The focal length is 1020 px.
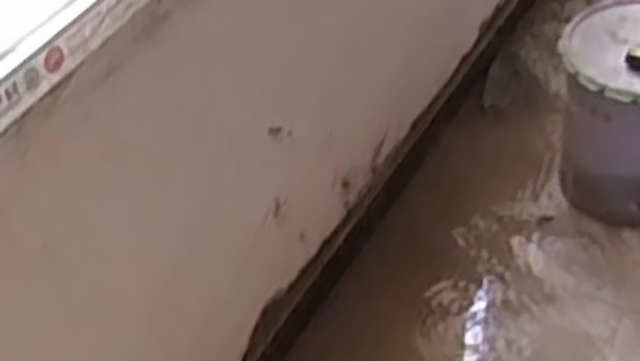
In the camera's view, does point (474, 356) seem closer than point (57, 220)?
No

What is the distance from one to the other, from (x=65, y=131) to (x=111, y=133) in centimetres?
8.8

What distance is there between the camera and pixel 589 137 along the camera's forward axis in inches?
66.54

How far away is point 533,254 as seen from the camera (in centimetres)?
178.6

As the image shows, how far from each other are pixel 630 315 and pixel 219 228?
0.71m

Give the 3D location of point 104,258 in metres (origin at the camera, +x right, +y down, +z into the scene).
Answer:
(-0.263, 0.096, 1.258)

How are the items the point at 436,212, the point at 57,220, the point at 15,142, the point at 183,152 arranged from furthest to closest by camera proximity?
the point at 436,212 > the point at 183,152 > the point at 57,220 > the point at 15,142

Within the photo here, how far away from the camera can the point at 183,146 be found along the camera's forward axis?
4.336 feet

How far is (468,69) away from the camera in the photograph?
2.08 m

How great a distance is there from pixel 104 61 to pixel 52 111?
3.30 inches

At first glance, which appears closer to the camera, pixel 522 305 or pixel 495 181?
pixel 522 305

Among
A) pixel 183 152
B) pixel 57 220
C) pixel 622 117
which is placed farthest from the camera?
pixel 622 117

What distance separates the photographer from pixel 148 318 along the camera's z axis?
1357 mm

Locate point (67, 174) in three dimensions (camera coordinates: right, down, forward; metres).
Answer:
(-0.279, -0.007, 1.139)

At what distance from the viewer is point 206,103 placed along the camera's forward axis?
4.359ft

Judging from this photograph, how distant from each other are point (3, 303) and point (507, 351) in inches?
33.85

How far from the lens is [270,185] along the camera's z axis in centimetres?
150.4

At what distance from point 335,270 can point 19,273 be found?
0.72 m

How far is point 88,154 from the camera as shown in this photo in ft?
3.81

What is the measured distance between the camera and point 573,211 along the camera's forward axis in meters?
1.85

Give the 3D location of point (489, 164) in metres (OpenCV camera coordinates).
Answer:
(0.331, -0.032, 2.001)

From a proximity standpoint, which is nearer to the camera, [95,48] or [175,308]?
[95,48]

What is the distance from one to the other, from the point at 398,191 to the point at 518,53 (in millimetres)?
523
